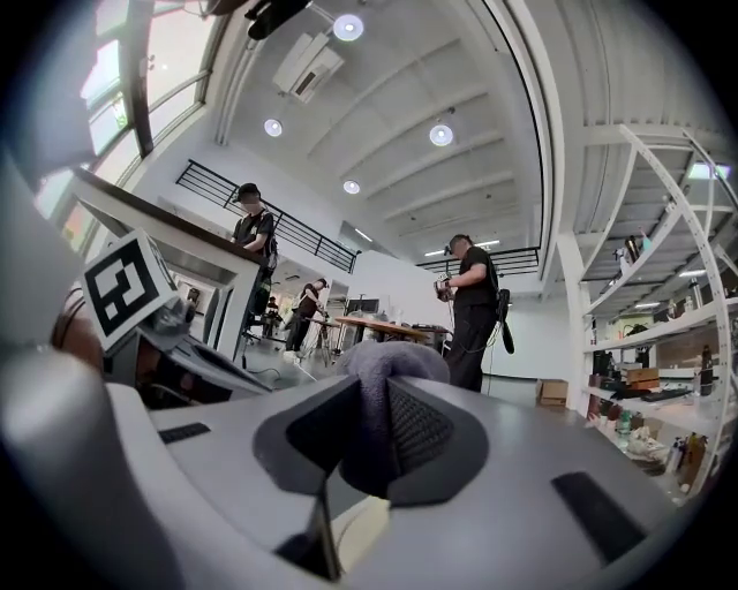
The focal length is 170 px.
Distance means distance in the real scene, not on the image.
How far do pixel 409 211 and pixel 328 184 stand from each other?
332.6cm

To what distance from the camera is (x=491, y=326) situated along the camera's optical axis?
45.12 inches

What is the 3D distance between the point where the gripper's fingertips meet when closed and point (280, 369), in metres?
2.300

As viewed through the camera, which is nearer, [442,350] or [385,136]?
[442,350]

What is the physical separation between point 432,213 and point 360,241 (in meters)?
3.273

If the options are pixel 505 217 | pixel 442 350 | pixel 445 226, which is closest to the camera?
pixel 442 350

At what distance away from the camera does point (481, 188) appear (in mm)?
4662

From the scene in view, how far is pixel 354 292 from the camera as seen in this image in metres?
5.835

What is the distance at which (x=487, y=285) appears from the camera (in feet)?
3.974

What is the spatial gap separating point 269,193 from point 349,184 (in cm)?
259.3

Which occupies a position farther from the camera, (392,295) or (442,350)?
(392,295)

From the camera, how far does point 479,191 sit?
4.812 metres

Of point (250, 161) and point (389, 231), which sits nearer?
point (250, 161)

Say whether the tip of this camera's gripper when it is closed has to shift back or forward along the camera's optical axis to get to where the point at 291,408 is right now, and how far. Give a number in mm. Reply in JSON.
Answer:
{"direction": "back", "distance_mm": 46}

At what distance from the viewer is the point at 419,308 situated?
407.9 centimetres

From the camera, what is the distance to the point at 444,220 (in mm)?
6462

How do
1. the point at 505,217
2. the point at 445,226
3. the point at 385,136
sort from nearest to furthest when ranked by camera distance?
the point at 385,136, the point at 505,217, the point at 445,226

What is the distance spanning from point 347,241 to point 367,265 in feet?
6.531

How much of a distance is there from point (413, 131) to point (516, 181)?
3451 millimetres

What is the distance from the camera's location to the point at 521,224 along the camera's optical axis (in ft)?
16.610

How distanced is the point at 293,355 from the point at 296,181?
5.606 m

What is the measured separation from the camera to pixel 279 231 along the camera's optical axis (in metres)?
4.846

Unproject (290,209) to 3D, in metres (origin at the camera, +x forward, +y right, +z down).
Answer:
(5.108, -2.641, -2.633)

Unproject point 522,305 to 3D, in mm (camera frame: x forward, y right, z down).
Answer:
(4282, 4629, 507)

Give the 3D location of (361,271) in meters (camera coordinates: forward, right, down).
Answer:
(6.012, -0.318, -0.629)

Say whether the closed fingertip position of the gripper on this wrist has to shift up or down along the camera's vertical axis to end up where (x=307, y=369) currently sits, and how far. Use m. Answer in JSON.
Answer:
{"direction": "down", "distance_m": 1.075}

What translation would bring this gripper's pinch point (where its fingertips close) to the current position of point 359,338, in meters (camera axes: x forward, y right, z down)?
(1.551, -0.105, 0.425)
